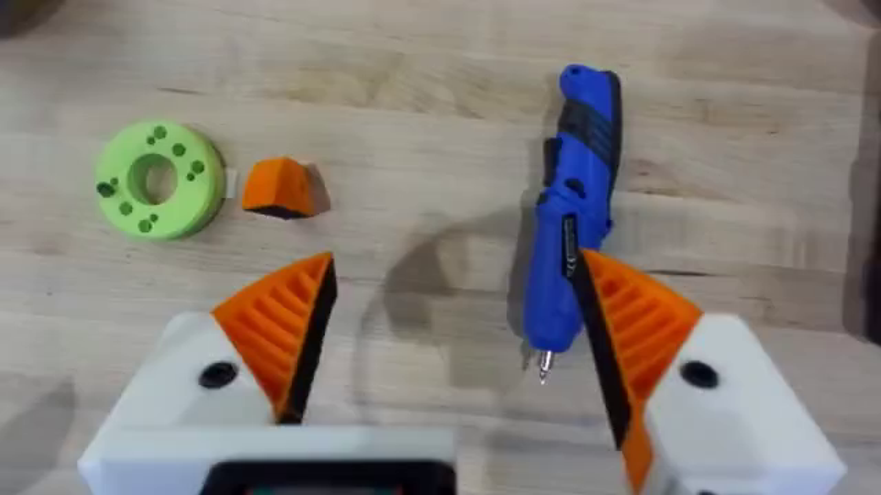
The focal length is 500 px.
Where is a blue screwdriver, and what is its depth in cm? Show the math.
Position in the image: (567, 206)
Endpoints: (556, 352), (591, 68)
Apparent span = √((591 − 556)² + (352 − 68)²) = 286 px
Physical span ≈ 20.2 cm
Distance = focal length × physical span / apparent span = 500 × 20.2 / 286 = 35.3 cm
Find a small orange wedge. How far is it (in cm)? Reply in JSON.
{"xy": [280, 186], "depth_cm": 31.4}
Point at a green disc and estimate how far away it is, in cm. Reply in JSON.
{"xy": [157, 179], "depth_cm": 38.6}
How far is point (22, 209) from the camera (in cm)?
38.9
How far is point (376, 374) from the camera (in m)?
0.385
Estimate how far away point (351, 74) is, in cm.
39.2
